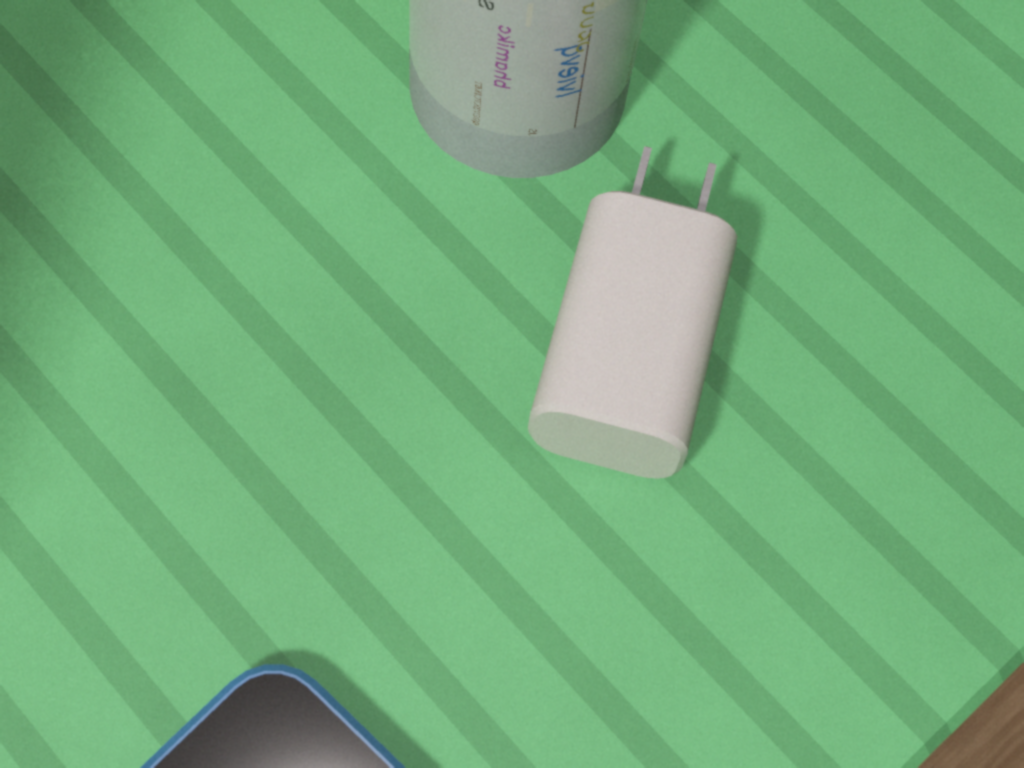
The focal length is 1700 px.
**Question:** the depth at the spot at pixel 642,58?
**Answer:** 13.7 inches

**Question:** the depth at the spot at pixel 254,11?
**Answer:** 13.7 inches

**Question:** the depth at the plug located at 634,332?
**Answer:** 11.8 inches

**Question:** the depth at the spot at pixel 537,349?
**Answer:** 12.6 inches

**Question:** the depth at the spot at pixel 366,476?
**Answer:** 12.1 inches

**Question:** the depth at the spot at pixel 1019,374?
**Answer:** 12.7 inches

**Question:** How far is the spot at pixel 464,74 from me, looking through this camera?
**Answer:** 12.2 inches

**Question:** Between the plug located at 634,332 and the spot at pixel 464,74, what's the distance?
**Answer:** 2.2 inches

